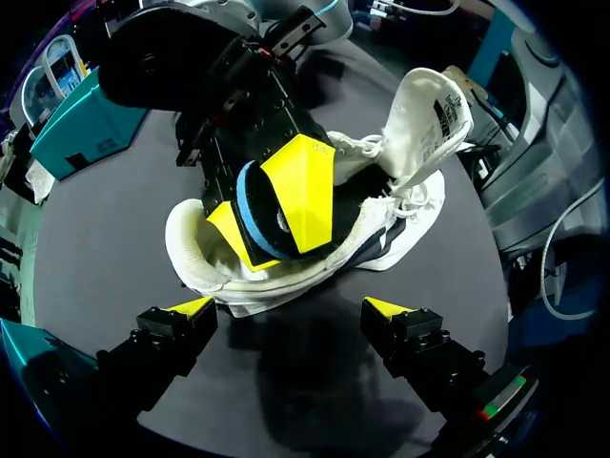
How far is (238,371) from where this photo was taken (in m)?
0.152

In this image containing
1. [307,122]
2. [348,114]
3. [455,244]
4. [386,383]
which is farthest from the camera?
[348,114]

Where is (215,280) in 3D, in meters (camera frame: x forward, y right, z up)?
(0.095, -0.043, -0.026)

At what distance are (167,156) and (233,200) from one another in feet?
0.769

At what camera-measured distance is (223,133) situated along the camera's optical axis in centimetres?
10.1

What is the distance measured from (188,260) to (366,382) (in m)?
0.199

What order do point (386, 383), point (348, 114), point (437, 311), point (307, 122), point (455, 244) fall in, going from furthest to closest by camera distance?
point (348, 114) > point (455, 244) > point (437, 311) > point (386, 383) > point (307, 122)

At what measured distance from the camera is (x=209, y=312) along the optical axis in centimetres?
9.1

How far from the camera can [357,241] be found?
10.6cm

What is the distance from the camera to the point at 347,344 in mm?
170

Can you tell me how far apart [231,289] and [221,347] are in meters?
0.108

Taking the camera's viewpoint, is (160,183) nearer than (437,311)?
No

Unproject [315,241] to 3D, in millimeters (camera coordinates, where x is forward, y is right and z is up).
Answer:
(77, 6, -5)

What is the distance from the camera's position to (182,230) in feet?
0.282

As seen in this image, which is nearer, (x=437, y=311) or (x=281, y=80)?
(x=281, y=80)

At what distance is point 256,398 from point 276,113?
227mm

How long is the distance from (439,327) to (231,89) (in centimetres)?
15.2

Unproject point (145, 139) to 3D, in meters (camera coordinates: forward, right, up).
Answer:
(0.252, -0.269, 0.156)

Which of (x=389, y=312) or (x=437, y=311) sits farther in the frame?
(x=437, y=311)

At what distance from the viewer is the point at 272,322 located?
17.4 cm

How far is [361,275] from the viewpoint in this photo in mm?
197

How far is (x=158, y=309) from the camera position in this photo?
64 mm

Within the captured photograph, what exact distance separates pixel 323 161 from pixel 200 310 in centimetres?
8.4
